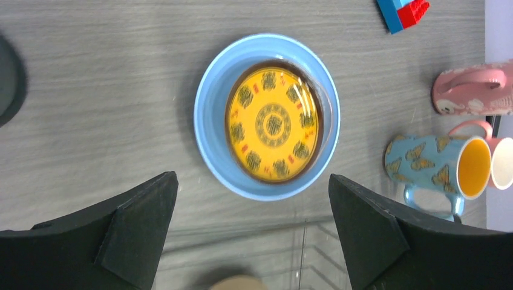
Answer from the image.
(1) Give the sideways direction in the photo in which the yellow patterned plate at x=273, y=117 must be moved to align with the gripper.
Options: right | left
Solution: left
(2) i want the light-blue plate at x=259, y=48 where the yellow patterned plate at x=273, y=117 is. how far left/right, up/down and forward/back in camera terms?
Options: right by 1.8 centimetres; up by 7.7 centimetres; forward by 2.6 centimetres | right by 1.8 centimetres; down by 7.7 centimetres; forward by 2.6 centimetres
Solution: right by 1.8 centimetres; down by 7.7 centimetres; forward by 2.6 centimetres
